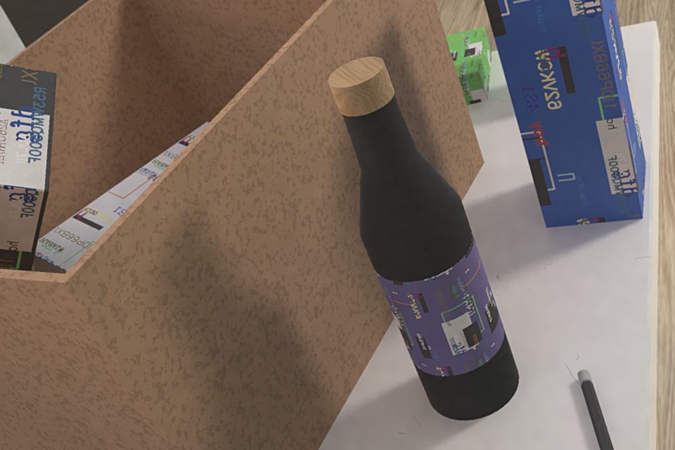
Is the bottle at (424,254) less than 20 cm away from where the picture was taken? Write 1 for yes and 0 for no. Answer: 0
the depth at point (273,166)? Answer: 53.7 cm.
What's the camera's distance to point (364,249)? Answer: 62.4 cm.
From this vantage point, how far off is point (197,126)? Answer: 91.1 cm.
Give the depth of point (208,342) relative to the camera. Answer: 49.2 cm.
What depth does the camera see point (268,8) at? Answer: 77.4 cm.
